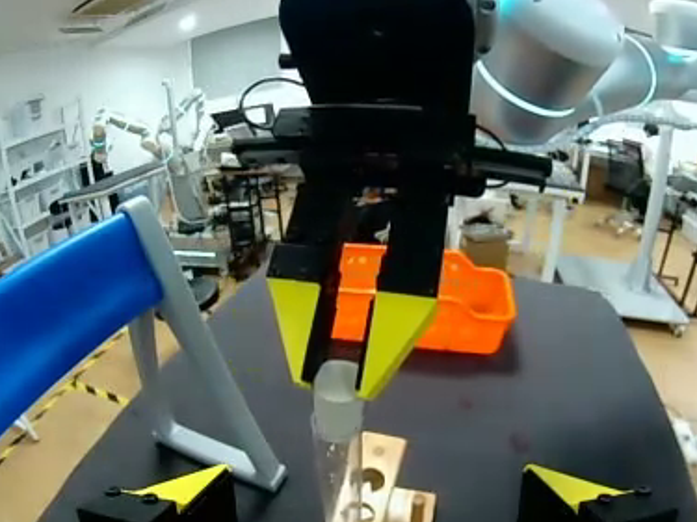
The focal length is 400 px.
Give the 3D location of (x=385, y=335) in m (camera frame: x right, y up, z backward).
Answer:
(0.015, -0.030, -0.159)

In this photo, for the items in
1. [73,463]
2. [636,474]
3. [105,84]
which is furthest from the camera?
[105,84]

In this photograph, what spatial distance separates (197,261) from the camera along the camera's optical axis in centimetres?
261.5

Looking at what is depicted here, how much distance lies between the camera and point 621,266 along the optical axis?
2.317 m

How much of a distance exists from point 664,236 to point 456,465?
442.2 cm

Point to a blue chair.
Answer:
(4, 366)

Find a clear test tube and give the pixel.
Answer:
(339, 465)

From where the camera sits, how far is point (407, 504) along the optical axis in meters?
0.288

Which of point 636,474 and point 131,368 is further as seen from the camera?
point 131,368

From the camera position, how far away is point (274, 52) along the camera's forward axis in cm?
513.9

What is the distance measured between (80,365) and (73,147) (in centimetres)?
338.2

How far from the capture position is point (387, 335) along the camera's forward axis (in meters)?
0.159

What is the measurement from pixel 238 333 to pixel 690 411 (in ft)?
6.114

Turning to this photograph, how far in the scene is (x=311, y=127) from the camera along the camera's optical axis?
178 millimetres

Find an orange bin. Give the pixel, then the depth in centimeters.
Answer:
[474, 316], 47.0 centimeters

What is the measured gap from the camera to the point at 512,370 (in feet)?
1.523

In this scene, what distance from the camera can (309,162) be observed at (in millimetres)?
180

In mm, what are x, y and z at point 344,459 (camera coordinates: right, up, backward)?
(-2, -79, -143)

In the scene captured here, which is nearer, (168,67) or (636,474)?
(636,474)
